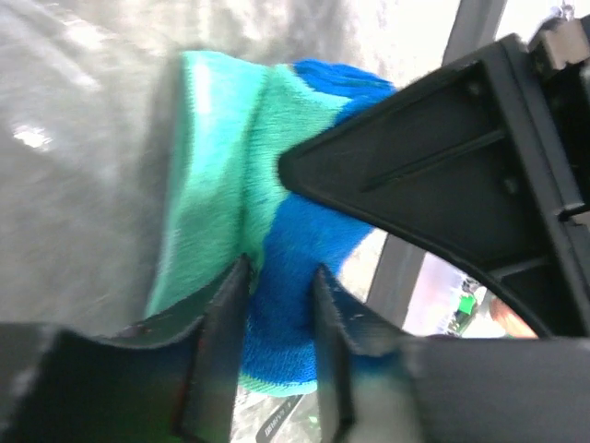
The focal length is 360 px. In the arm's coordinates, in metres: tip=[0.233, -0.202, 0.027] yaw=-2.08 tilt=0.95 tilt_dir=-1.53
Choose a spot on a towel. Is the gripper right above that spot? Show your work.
Towel: at (244, 111)
Spot straight below the gripper: (241, 248)
Error right in the picture ≈ -0.003 m
Error up in the picture ≈ 0.061 m
Picture right, in the arm's axes = (cos(yaw), sin(yaw)) = (cos(-2.08), sin(-2.08)) = (-0.487, -0.873)
Picture up, in the arm's axes = (-sin(yaw), cos(yaw)) = (0.873, -0.487)
Move = error right × picture right + error up × picture up = -0.003 × (-0.487, -0.873) + 0.061 × (0.873, -0.487) = (0.055, -0.027) m
Target = tip + move = (0.233, -0.202) + (0.055, -0.027) = (0.288, -0.229) m
Length of the move = √(0.055² + (-0.027)²) = 0.061 m
Lined up (within 0.02 m)? 0.061 ≥ 0.02, so no
